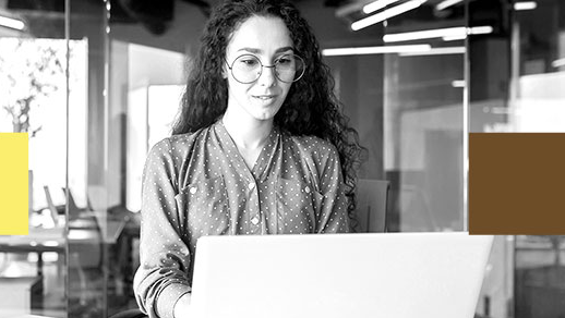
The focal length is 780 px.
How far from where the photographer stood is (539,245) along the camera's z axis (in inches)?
180

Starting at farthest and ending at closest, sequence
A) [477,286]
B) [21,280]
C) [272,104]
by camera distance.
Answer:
[21,280], [272,104], [477,286]

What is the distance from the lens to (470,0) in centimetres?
457

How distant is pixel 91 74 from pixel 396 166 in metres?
1.85

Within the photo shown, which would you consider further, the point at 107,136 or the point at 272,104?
the point at 107,136

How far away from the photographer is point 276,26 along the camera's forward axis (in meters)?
2.02

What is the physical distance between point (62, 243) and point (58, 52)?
1.09 meters

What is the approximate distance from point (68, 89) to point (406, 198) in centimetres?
206

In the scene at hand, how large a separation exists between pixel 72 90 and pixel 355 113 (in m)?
1.64

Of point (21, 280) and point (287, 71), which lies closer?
point (287, 71)

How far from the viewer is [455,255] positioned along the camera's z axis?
40.2 inches

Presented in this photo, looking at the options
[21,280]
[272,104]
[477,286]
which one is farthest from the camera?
[21,280]

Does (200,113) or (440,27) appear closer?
(200,113)

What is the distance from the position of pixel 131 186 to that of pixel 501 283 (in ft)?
7.36

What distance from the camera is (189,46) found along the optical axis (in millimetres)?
4527

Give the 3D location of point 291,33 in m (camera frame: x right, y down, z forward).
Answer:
(0.02, -0.34, 2.11)

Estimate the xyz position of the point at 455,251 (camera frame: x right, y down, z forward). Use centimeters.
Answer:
(22, 12, 102)

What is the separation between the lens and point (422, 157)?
4.60m

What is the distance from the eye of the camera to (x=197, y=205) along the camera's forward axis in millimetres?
1970

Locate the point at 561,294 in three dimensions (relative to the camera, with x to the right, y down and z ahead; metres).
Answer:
(1.61, 0.79, 4.57)

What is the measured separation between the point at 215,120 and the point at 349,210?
492 mm

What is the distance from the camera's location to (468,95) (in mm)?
4561

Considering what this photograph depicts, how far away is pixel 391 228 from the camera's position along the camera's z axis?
14.9ft
